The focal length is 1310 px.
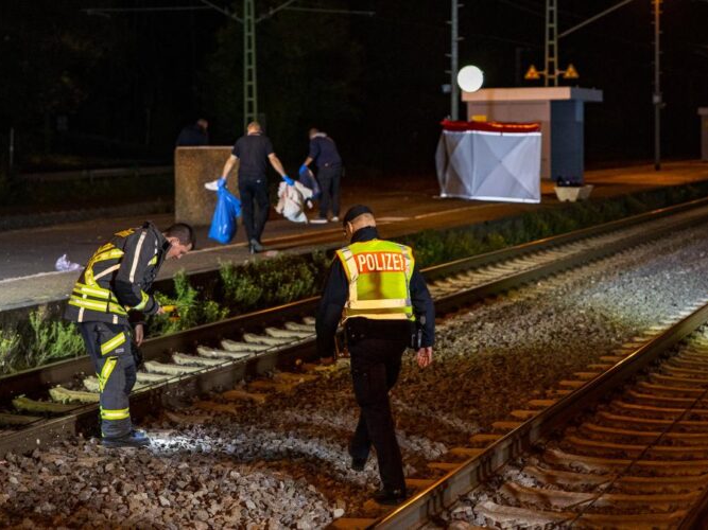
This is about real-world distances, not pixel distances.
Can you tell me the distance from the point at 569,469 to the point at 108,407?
3064 millimetres

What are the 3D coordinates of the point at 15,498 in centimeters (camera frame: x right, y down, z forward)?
(-196, 136, 758)

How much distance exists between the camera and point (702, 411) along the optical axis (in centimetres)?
1013

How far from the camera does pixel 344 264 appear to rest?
23.3 ft

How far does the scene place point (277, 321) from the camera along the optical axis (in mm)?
14383

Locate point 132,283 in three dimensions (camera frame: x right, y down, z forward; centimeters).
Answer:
(-140, 12, 826)

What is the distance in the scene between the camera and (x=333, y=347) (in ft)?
23.9

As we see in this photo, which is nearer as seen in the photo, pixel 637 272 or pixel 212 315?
pixel 212 315

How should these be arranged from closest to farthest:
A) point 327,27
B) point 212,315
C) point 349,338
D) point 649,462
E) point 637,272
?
1. point 349,338
2. point 649,462
3. point 212,315
4. point 637,272
5. point 327,27

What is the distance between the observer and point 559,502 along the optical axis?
773 centimetres

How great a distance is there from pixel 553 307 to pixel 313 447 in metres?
7.57

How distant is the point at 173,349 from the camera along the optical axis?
40.6ft

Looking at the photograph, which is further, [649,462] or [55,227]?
[55,227]

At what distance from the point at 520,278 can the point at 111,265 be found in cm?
1053

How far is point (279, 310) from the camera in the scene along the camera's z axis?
14.4 metres

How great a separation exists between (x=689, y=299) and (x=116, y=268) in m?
10.1

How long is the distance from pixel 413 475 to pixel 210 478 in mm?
1279

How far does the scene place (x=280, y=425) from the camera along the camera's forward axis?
9.68 m

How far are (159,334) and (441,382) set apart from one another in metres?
3.62

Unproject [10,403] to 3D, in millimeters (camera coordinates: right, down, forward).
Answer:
(-2721, 1096, 10345)

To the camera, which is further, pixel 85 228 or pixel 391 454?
pixel 85 228

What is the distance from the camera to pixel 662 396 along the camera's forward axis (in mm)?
10796

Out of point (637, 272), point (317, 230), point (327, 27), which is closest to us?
point (637, 272)
